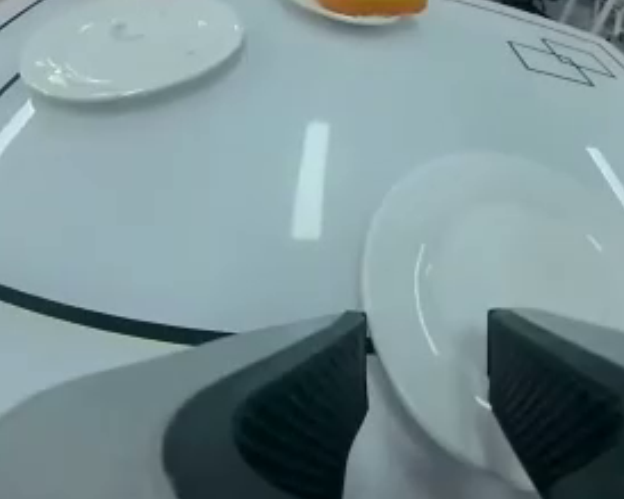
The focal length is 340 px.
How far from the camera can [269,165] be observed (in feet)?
0.561

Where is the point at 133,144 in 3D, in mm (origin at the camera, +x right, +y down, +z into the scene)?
(-93, -47, 172)

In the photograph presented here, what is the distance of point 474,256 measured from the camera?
142 mm

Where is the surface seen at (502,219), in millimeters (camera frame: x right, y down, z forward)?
(91, -11, 151)

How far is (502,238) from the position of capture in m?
0.147

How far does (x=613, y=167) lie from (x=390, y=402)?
0.233 metres

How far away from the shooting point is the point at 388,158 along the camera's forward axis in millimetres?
179

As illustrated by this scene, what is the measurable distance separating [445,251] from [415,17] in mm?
289

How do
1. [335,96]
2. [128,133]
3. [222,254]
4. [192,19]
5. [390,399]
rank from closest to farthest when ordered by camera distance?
1. [390,399]
2. [222,254]
3. [128,133]
4. [335,96]
5. [192,19]

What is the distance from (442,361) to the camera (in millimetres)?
116

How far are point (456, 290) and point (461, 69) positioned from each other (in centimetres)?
21.0

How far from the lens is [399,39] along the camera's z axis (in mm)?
258

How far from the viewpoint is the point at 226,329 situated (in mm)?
131

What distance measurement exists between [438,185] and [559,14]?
13.385 ft

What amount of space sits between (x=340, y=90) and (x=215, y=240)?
0.421ft

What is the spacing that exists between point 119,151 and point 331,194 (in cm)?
10.8

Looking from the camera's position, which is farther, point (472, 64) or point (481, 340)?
point (472, 64)

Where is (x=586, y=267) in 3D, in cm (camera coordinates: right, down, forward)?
(13.0, 1.7, 13.7)

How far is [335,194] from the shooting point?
164mm

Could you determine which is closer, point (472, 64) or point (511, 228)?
point (511, 228)

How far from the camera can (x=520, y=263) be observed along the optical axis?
0.463ft

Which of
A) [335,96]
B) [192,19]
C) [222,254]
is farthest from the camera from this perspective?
[192,19]

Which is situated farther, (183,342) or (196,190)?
(196,190)
